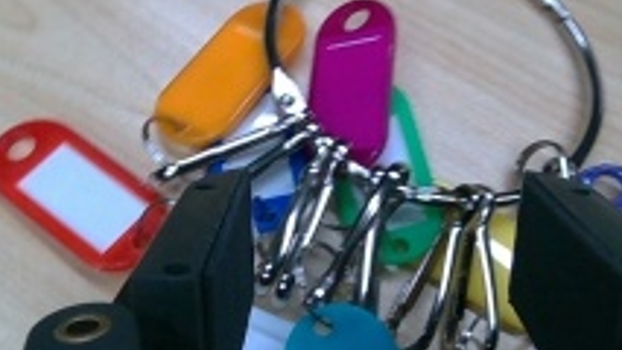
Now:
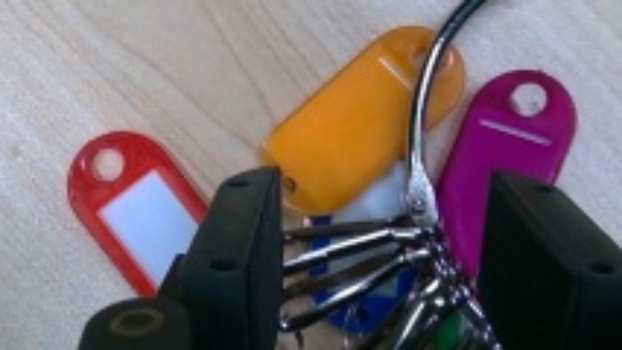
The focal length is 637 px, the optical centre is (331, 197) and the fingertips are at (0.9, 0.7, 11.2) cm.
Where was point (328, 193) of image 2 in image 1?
[214, 122]
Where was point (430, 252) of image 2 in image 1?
[307, 134]
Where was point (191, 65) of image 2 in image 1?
[84, 68]
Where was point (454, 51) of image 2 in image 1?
[288, 8]
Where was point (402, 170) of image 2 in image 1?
[270, 90]
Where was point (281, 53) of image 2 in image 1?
[157, 45]
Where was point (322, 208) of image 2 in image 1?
[210, 132]
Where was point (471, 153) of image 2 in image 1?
[328, 71]
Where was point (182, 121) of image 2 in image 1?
[82, 107]
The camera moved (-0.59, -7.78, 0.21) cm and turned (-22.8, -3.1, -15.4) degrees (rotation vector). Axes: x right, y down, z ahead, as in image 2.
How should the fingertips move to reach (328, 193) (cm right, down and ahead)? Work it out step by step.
In image 1: (214, 122)
Lens distortion: small
Corrected for the turn = (214, 122) rotated by (22.8, 3.1, 15.4) degrees = (300, -188)
Parallax in y = -188 - 193 = -381 px
Pixels from centre = -188 - 197 = -385 px
Depth = (focal length * move down - pixels from centre * move ahead) / parallax = (637 * (-7.78) - (-385) * 0.21) / (-381) = (-4955.86 - (-80.85)) / (-381) = -4875.01 / (-381) = 12.8 cm
Right of the camera = (x - centre x) * depth / focal length = (328 - 331) * 12.8 / 637 = -0.1 cm
Down from the camera = (y - centre y) * depth / focal length = (193 - 197) * 12.8 / 637 = -0.1 cm
Offset = (right, down, depth) - fingertips = (-0.1, -0.1, 12.8) - (0.9, 0.7, 11.2) = (-1.0, -0.8, 1.6) cm
Would closing now pinch that exact spot? no
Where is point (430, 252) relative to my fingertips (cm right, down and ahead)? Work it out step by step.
In image 1: (307, 134)
Lens distortion: small
Corrected for the turn = (307, 134) rotated by (22.8, 3.1, 15.4) degrees = (398, -145)
Parallax in y = -145 - 252 = -397 px
Pixels from centre = -145 - 197 = -342 px
Depth = (focal length * move down - pixels from centre * move ahead) / parallax = (637 * (-7.78) - (-342) * 0.21) / (-397) = (-4955.86 - (-71.82)) / (-397) = -4884.04 / (-397) = 12.3 cm
Right of the camera = (x - centre x) * depth / focal length = (430 - 331) * 12.3 / 637 = 1.9 cm
Down from the camera = (y - centre y) * depth / focal length = (252 - 197) * 12.3 / 637 = 1.1 cm
Offset = (right, down, depth) - fingertips = (1.9, 1.1, 12.3) - (0.9, 0.7, 11.2) = (1.0, 0.4, 1.1) cm
Would closing now pinch that exact spot? maybe
